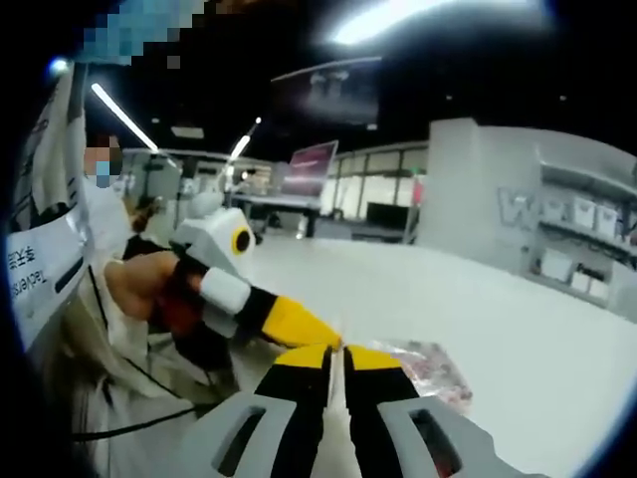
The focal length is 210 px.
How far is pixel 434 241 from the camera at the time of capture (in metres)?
2.69

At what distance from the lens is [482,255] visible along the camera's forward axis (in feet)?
7.23

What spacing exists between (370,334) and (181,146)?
649.7cm

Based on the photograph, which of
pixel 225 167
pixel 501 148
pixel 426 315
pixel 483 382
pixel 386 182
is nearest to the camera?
pixel 483 382

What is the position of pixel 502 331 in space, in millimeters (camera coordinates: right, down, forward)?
(263, 128, 227)

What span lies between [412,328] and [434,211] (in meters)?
2.86

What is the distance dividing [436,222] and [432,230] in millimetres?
127

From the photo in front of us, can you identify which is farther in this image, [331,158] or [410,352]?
[331,158]

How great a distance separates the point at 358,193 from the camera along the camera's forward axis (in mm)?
4695

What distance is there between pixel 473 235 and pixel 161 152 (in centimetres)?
714.6

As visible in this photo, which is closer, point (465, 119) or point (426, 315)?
point (426, 315)

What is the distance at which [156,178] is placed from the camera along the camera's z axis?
3.73 meters

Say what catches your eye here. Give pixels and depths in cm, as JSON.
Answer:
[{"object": "white table", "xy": [498, 299], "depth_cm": 38.4}, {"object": "bag", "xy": [431, 366], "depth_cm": 15.7}]

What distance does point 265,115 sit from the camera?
0.84 metres

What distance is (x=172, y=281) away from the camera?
13.2cm

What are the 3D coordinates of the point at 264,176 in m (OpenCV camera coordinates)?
(-1.885, -1.993, 5.447)

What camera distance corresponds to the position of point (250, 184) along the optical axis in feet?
17.36

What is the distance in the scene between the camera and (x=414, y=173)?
3.60 meters
